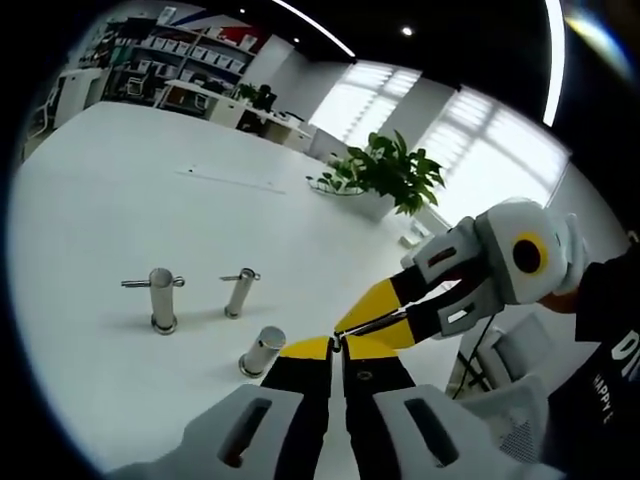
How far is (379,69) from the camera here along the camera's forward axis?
9.491ft

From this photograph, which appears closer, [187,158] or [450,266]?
[450,266]

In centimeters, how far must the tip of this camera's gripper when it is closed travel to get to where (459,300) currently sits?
8.9

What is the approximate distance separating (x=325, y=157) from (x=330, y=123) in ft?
7.993

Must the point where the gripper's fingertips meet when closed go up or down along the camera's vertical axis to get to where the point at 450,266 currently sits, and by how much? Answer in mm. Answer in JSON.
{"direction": "up", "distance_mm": 42}

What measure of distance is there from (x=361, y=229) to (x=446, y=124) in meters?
2.489

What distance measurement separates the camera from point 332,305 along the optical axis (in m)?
0.301

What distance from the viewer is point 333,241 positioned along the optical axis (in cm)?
47.3

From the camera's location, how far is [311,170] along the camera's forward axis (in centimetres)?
93.4

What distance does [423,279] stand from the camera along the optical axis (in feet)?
0.426

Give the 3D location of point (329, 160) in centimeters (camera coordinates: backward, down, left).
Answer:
(-165.7, -67.9, 2.9)

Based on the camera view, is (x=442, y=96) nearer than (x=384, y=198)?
No

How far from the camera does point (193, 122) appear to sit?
0.607m

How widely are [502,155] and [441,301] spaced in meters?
2.625

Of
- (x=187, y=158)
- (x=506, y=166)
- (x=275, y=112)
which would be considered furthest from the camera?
(x=275, y=112)

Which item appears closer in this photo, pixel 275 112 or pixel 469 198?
pixel 469 198

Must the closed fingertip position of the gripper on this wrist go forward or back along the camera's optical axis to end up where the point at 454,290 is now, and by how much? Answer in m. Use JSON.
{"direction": "forward", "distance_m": 0.022}

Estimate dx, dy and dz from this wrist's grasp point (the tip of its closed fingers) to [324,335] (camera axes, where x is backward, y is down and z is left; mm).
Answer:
(-130, 56, 14)

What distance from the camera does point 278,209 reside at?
1.451ft

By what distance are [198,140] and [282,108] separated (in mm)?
5145

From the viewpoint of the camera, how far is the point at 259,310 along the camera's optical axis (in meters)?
0.220

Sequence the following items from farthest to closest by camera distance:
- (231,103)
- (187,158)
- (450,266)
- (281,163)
1. (231,103)
2. (281,163)
3. (187,158)
4. (450,266)

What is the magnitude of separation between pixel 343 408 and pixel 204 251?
0.245 metres

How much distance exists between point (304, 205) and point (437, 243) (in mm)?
444

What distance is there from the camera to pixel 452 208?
2.115 meters

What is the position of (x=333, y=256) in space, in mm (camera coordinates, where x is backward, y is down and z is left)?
(-418, 27, -1)

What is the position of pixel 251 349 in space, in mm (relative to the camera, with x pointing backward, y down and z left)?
(-141, 83, 63)
